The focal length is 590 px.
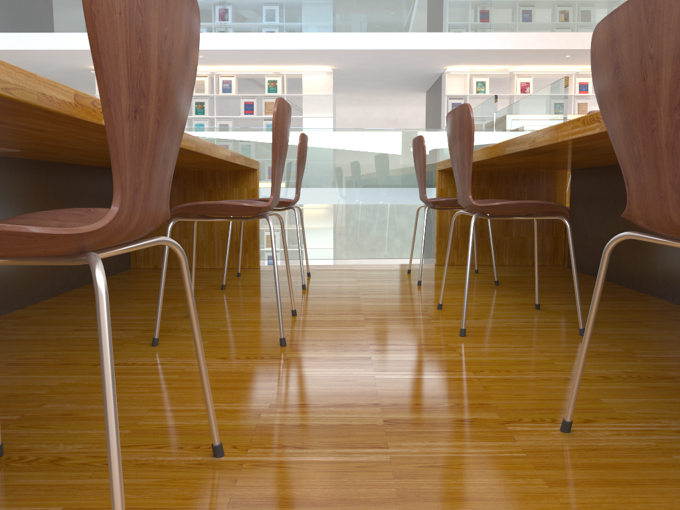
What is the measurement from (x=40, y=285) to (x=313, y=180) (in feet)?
5.30

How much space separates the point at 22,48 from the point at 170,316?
24.5 feet

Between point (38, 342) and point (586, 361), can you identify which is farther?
point (38, 342)

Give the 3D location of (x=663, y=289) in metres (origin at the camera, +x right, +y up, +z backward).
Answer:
(1.30, -0.14, -2.36)

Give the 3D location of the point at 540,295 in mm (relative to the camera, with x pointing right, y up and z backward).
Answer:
(842, -168, -2470)

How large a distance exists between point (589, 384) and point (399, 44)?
7.24 m

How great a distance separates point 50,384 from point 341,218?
91.0 inches

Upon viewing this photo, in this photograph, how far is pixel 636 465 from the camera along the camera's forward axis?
93 centimetres

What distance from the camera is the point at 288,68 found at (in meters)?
9.09

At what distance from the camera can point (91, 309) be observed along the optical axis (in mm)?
2179

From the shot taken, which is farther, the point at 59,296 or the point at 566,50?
the point at 566,50

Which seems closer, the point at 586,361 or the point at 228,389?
the point at 228,389

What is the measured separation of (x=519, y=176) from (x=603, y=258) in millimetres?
2590

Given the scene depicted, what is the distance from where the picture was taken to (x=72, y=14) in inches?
312

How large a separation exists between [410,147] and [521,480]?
9.08 ft

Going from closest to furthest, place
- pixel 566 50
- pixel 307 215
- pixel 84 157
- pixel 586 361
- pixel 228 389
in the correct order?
1. pixel 228 389
2. pixel 586 361
3. pixel 84 157
4. pixel 307 215
5. pixel 566 50

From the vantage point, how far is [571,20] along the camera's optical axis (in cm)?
793

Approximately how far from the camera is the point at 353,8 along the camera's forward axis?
7.92 m

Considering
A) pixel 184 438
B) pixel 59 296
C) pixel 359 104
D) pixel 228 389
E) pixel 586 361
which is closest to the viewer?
pixel 184 438

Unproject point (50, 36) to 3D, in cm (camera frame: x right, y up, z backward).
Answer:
(-386, 292, -785)

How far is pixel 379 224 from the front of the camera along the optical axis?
138 inches

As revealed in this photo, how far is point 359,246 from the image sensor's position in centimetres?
351

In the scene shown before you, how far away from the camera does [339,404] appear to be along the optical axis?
47.0 inches
